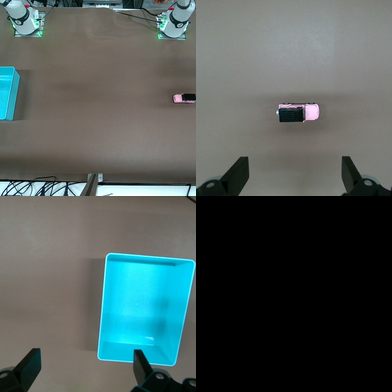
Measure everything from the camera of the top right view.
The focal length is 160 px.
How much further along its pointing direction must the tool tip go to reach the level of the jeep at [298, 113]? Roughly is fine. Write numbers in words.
twelve inches
